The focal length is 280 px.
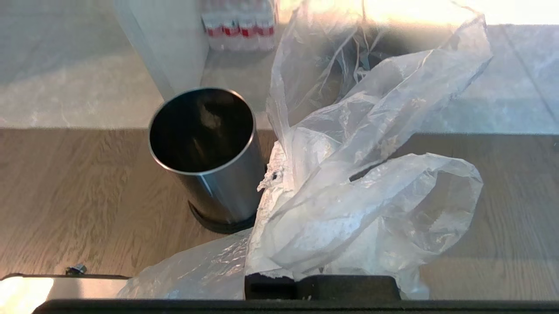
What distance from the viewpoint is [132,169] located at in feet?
2.646

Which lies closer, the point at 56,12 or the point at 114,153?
the point at 114,153

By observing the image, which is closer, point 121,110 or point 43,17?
point 121,110

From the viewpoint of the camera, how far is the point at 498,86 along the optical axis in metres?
0.937

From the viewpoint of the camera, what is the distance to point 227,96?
0.555m

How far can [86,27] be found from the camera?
1.161 meters

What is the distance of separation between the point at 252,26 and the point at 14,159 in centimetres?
84.1

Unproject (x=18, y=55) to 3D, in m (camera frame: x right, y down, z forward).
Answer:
(-1.011, -0.404, 1.077)

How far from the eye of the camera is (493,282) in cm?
64.9

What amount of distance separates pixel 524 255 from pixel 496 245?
0.216ft

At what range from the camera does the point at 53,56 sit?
42.20 inches

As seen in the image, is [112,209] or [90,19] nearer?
[112,209]

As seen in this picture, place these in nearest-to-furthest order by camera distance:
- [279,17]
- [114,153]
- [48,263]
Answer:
[48,263], [114,153], [279,17]

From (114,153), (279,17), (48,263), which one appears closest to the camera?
(48,263)

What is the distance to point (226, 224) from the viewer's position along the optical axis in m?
0.691

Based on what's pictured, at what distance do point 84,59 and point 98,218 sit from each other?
0.678 meters

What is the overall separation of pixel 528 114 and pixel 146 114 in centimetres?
121.4

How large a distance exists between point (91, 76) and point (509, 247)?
1384mm

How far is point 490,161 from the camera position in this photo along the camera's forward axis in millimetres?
799

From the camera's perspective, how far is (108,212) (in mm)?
744

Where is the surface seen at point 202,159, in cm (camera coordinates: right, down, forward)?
(-18.8, -0.1, 67.5)

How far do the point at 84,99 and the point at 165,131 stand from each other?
61.6 centimetres

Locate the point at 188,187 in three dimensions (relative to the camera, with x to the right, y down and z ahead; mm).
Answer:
(-169, 50, 514)
